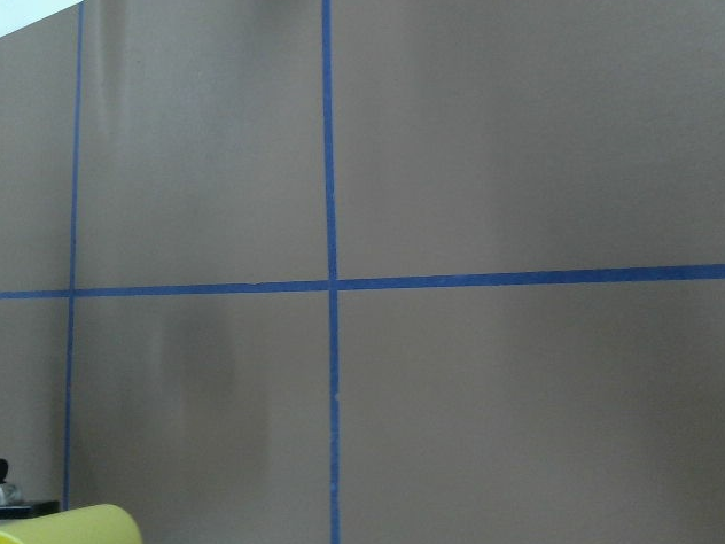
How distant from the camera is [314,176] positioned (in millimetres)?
513

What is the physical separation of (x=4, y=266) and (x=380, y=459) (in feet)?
2.047

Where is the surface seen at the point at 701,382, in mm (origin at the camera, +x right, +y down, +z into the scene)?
(229, 75, 356)

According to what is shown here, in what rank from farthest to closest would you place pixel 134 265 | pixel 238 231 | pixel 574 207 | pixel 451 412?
1. pixel 134 265
2. pixel 238 231
3. pixel 451 412
4. pixel 574 207

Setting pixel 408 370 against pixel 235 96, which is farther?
pixel 235 96

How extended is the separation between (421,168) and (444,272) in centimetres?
9.4

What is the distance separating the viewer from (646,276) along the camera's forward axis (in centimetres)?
37.6

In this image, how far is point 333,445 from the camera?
48.5 cm

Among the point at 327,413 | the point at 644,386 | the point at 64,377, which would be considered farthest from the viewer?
the point at 64,377

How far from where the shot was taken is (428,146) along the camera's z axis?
1.507ft

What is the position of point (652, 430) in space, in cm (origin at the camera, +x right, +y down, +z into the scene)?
(20.2, 11.1, 36.8)

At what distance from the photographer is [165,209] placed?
0.607 meters

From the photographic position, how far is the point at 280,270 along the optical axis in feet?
1.724

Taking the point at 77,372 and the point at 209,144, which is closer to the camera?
the point at 209,144

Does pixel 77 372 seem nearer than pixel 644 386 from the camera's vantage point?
No

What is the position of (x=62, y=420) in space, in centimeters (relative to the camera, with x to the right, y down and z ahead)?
(-38.0, 18.8, 67.0)

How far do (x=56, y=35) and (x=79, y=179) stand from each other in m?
0.219

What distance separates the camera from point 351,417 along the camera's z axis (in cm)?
47.8

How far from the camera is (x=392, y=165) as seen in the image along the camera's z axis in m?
0.474

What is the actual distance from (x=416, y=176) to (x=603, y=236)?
160 millimetres

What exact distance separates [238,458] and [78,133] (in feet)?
1.549

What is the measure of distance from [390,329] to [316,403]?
10.4 cm

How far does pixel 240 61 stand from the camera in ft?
1.860
